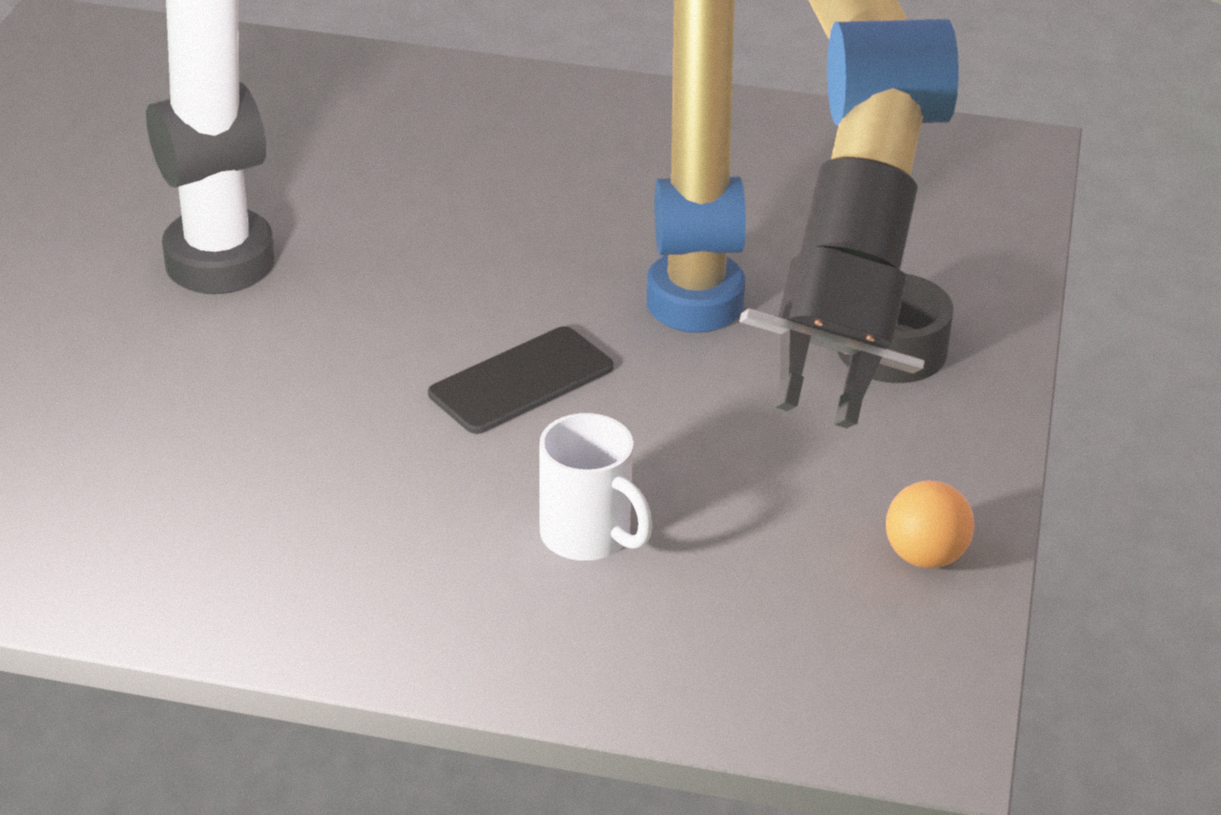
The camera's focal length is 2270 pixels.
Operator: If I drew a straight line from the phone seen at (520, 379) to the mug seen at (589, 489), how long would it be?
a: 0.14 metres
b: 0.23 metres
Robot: b
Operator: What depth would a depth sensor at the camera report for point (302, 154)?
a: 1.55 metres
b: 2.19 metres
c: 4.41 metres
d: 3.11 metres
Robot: b
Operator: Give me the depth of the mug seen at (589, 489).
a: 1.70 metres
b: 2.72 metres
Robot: a
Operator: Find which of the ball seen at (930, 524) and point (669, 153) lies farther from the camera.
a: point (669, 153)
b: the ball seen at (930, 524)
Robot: a
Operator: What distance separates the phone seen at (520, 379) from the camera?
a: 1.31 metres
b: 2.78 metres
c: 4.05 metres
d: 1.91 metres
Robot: d
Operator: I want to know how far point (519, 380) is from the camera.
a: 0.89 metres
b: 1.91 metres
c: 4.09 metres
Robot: b
